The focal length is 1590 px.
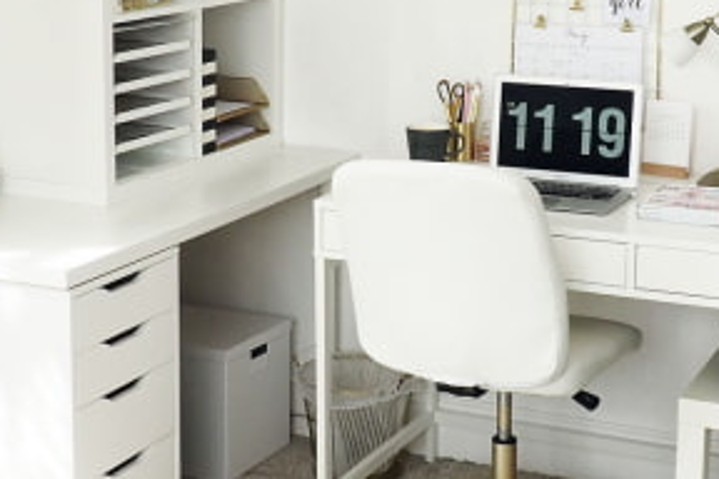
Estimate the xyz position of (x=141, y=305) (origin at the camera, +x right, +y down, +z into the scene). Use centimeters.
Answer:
(-41, 12, 298)

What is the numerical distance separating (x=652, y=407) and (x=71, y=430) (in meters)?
1.41

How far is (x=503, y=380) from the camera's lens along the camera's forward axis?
294 centimetres

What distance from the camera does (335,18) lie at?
3737mm

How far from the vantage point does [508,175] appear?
2.75m

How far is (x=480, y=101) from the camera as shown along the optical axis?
142 inches

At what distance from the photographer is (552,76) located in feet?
11.6

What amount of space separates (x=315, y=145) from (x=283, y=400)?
622mm

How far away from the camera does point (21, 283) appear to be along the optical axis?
2796 mm

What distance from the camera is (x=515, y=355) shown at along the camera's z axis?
9.50ft

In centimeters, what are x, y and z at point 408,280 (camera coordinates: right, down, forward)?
(9, 7, 289)

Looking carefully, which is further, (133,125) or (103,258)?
(133,125)

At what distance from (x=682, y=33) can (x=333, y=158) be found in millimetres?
856

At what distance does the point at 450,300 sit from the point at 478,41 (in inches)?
36.6

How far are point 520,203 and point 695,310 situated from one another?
0.92 meters

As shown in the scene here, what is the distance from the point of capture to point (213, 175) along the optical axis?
355 centimetres

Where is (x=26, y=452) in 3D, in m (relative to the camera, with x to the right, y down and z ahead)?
(-0.60, 0.38, 2.87)

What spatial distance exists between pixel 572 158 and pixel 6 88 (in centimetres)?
119

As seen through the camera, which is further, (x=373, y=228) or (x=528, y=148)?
(x=528, y=148)

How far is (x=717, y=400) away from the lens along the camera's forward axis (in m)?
2.97
